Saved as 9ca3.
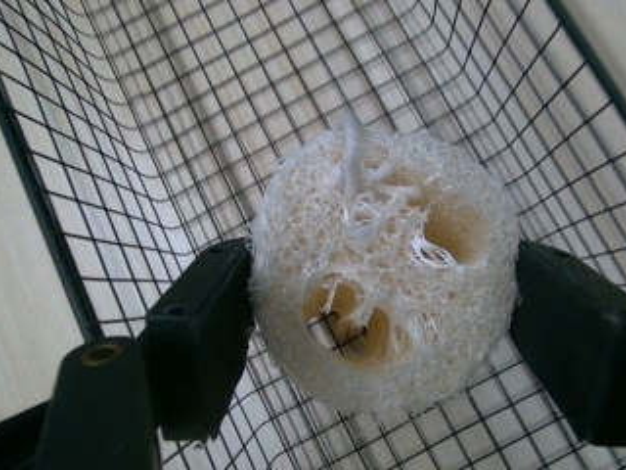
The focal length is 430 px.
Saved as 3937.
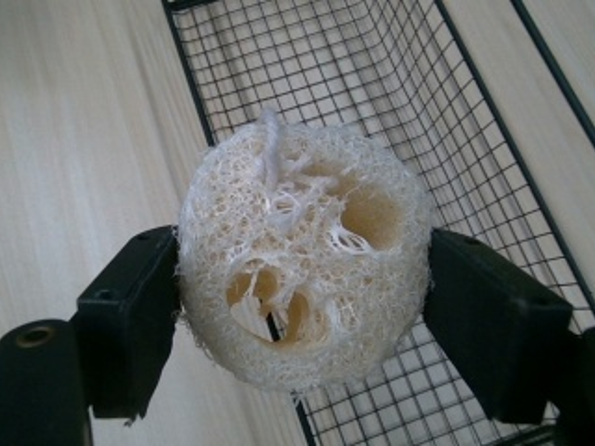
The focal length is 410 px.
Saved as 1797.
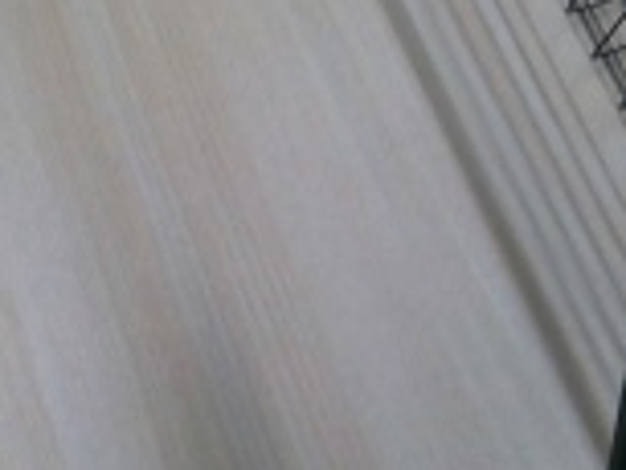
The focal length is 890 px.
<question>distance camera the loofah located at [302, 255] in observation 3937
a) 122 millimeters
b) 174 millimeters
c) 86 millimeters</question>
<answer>c</answer>
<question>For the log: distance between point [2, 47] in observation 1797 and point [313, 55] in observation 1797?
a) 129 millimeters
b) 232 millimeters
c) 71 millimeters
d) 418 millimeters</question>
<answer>c</answer>
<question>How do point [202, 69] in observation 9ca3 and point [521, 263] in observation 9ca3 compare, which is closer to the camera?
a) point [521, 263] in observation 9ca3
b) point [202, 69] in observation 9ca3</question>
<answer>a</answer>
